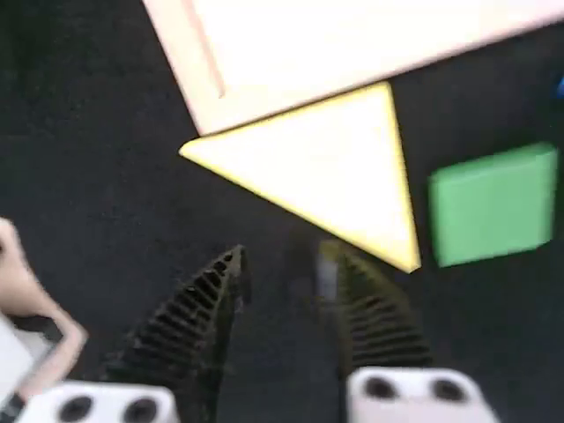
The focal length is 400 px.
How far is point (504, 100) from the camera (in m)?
0.134
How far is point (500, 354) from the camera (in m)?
0.187
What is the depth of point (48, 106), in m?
0.137
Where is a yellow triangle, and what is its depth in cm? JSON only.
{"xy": [326, 181], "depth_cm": 14.8}
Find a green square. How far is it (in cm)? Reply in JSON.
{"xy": [493, 216], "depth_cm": 14.3}
